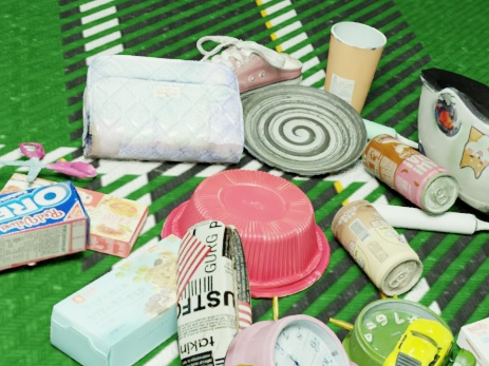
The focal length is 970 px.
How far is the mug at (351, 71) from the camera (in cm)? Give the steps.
Endpoints: (364, 23), (338, 96)
Physical size ≈ 11.0 cm
Size in the image = √((364 − 338)² + (96 − 23)²) = 77 px
Distance = focal length × physical size ÷ size in the image = 970 × 11.0 ÷ 77 = 138.6 cm
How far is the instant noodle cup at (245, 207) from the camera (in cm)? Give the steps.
Endpoints: (196, 188), (322, 273)
Physical size ≈ 17.2 cm
Size in the image = √((322 − 196)² + (273 − 188)²) = 152 px
Distance = focal length × physical size ÷ size in the image = 970 × 17.2 ÷ 152 = 109.8 cm
